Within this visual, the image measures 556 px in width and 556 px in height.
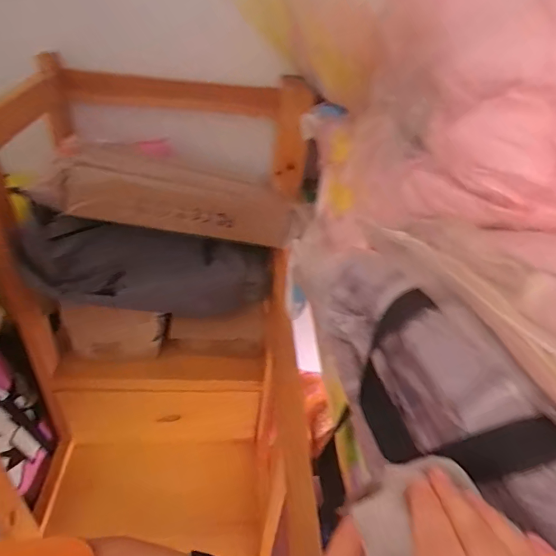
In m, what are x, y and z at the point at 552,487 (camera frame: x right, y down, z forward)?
(0.154, 0.118, 0.238)

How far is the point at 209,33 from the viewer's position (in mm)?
778

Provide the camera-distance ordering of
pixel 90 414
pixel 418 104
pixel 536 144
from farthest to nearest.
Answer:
pixel 90 414 → pixel 418 104 → pixel 536 144

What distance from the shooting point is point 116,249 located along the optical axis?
0.762 m

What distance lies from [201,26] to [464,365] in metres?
0.703

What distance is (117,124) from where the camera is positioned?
2.956 ft

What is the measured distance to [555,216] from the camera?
1.050 feet

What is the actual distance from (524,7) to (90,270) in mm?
699

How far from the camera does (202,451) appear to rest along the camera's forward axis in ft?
3.541

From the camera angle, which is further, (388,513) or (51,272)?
(51,272)

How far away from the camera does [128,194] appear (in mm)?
689

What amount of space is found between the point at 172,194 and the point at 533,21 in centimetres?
55.9

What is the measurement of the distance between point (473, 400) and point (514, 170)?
176 mm

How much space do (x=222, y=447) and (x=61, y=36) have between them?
0.951 metres

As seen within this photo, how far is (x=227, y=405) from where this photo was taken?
1017 mm

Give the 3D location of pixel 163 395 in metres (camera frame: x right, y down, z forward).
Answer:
(-0.263, 0.269, 0.966)

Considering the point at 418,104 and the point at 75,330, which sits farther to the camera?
the point at 75,330

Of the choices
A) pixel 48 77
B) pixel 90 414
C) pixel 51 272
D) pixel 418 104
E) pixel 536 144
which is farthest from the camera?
pixel 90 414

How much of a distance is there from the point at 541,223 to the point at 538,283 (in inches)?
2.79

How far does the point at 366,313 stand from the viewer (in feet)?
1.377

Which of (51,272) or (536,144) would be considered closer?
(536,144)

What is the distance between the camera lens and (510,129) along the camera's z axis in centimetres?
32.1

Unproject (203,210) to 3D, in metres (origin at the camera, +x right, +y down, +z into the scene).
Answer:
(-0.135, -0.123, 0.768)
